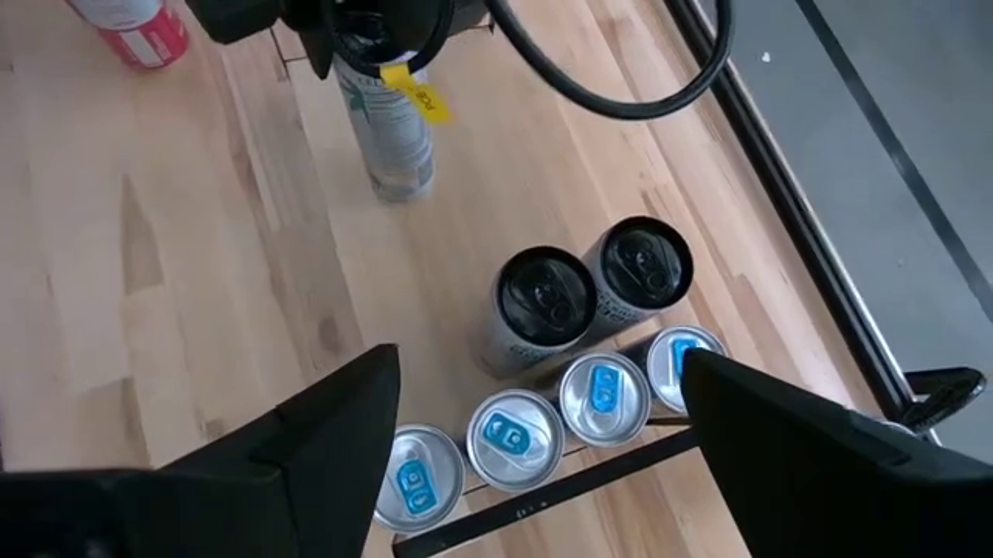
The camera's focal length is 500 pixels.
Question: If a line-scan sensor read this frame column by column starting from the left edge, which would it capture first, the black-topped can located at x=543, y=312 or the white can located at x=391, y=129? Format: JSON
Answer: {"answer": "the white can"}

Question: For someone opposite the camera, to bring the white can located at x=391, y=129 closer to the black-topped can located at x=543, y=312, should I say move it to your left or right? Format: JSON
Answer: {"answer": "left"}

